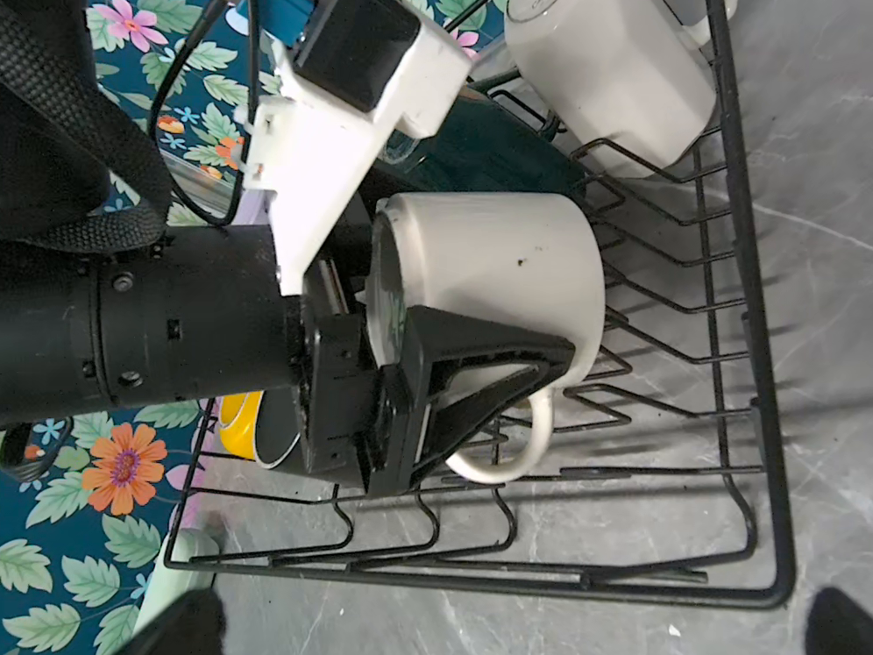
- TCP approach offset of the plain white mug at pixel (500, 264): 139 mm.
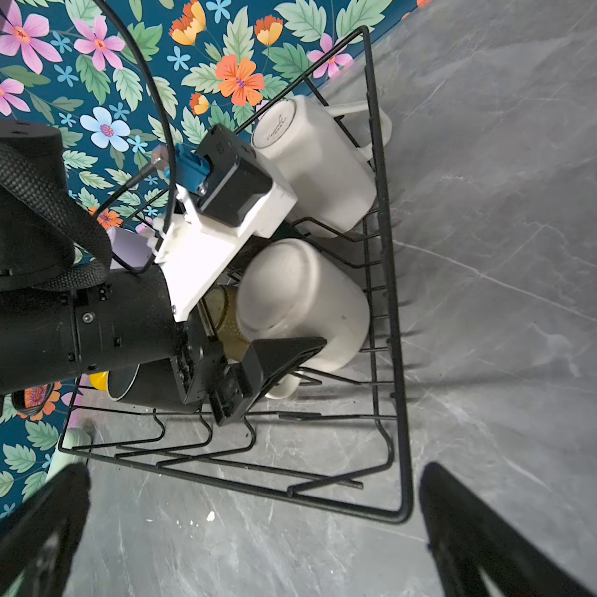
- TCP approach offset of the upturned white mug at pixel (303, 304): 142 mm.
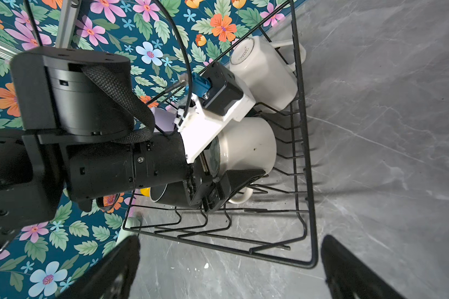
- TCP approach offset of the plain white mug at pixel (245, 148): 134 mm.
